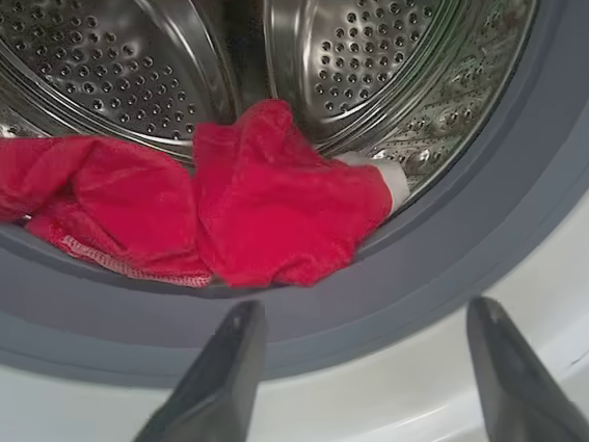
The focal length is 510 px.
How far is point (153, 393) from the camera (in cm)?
24.3
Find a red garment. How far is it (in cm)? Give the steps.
Location: (293, 205)
Opposite edges: (197, 195), (390, 190)
Size in pixels = sqrt((390 - 197)^2 + (195 - 190)^2) = 193 px
Actual size ≈ 10.3 cm
Depth = focal length * actual size / size in pixels = 510 * 10.3 / 193 = 27.2 cm
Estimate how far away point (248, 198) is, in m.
0.270
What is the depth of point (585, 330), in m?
0.269
